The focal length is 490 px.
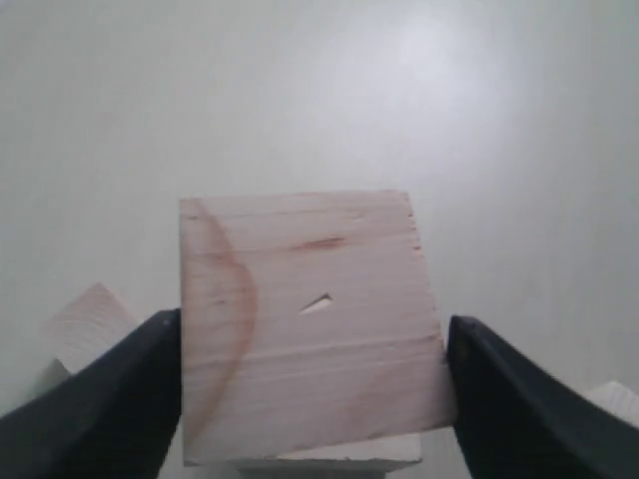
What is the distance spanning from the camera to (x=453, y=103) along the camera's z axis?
16.70 inches

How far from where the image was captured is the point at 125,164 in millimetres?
366

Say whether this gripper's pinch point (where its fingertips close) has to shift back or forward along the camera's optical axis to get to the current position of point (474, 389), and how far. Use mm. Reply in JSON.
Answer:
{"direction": "back", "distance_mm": 18}

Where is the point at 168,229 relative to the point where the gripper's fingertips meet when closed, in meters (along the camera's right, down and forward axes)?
(-0.105, -0.024, 0.220)

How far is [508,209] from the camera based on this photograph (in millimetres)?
371

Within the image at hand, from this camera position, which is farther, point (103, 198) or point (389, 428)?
point (103, 198)

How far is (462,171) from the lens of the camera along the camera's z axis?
1.267ft

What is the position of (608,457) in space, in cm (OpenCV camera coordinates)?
(3.8, 3.1, 6.4)

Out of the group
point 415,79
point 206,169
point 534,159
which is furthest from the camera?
point 415,79

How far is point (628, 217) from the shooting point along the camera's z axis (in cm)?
37.6

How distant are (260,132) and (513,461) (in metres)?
0.335

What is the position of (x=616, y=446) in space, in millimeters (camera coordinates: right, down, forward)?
(41, 31, 68)

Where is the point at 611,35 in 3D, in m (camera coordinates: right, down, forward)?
(0.289, -0.180, 0.489)

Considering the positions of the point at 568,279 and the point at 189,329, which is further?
the point at 568,279

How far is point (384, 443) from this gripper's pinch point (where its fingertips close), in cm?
11.4

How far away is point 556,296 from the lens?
0.336 m

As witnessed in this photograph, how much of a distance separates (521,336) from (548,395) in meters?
0.259

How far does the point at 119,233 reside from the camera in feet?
1.103

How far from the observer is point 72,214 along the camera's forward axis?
34.1cm

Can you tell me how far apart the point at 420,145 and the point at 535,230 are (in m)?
0.108

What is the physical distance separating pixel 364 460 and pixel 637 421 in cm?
14.4

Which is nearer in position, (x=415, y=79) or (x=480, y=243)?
(x=480, y=243)

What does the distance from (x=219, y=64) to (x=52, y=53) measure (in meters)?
0.139

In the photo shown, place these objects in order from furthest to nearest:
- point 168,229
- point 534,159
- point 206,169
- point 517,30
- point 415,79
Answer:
1. point 517,30
2. point 415,79
3. point 534,159
4. point 206,169
5. point 168,229

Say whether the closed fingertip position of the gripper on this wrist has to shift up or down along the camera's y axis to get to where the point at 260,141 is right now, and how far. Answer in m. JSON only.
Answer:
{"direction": "up", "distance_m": 0.092}

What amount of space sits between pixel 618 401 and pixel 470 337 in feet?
0.673

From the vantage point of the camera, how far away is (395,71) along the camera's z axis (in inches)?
17.30
